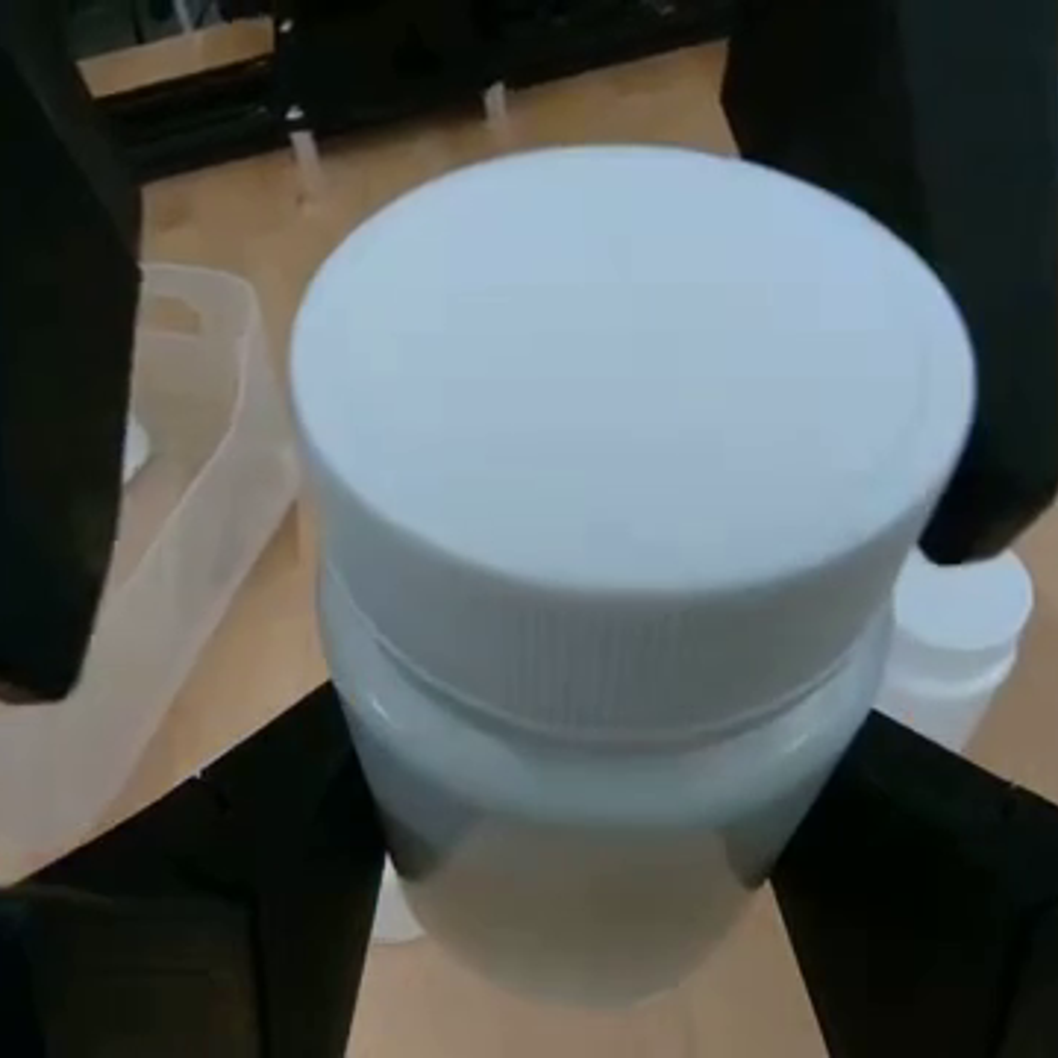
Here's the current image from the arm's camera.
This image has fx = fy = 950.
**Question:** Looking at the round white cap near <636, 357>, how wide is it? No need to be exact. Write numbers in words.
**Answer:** Three centimetres.

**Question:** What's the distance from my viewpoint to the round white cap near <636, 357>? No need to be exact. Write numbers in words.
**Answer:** Five centimetres.

